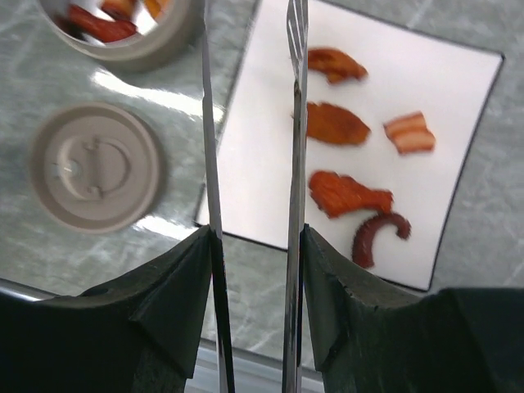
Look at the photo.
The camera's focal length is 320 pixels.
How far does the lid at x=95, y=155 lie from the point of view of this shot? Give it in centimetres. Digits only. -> 27.5
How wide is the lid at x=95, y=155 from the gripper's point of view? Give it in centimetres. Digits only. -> 11.2
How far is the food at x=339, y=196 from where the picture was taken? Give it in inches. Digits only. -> 10.3
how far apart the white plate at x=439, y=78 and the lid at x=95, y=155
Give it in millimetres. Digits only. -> 306
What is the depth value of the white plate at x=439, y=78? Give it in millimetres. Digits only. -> 278
